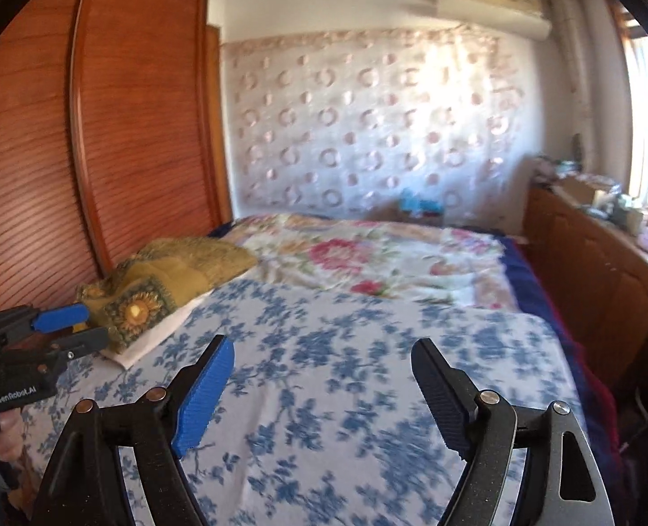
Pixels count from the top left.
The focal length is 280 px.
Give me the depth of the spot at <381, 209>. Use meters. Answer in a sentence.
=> That's 2.05 m.
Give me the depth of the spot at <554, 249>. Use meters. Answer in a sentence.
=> That's 1.30 m.
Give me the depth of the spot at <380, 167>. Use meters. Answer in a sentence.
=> That's 1.91 m.
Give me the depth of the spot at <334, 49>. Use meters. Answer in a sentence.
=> That's 1.56 m.
